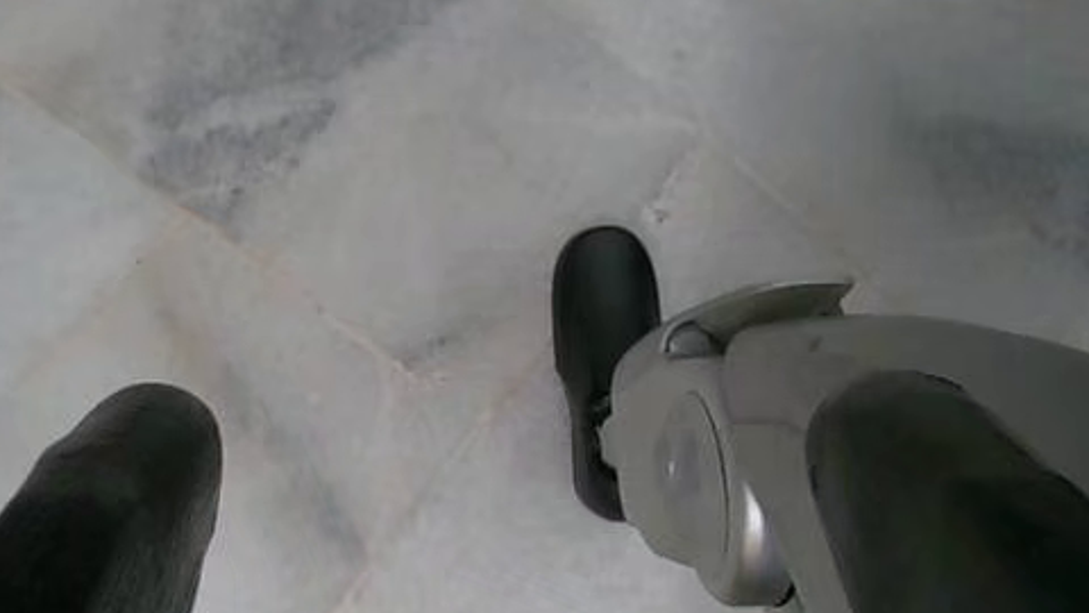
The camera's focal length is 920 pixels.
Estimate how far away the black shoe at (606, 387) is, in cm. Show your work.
Real size ~ 18.3 cm
Endpoints: (606, 228), (606, 516)
Apparent size = 516 - 228 = 288 px
Distance from the camera = focal length * real size / apparent size = 920 * 18.3 / 288 = 58.5 cm
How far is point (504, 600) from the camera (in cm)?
62.5
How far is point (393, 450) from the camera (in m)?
0.620
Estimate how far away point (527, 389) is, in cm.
61.2
